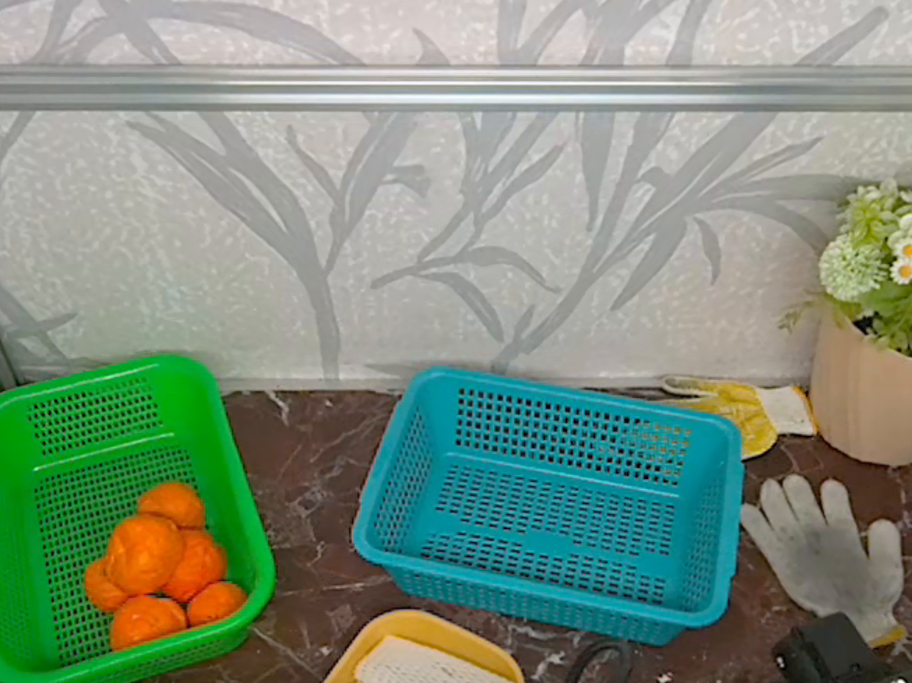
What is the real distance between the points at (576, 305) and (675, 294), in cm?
11.4
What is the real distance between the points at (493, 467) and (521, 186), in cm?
30.3
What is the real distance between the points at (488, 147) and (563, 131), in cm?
7.6
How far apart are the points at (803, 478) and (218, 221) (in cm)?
69.5
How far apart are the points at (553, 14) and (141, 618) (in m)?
0.670
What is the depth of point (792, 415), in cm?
118.8
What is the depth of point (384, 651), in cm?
94.4
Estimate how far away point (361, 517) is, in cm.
98.4
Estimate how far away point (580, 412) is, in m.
1.093
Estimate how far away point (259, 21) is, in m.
0.928
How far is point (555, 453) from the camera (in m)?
1.132
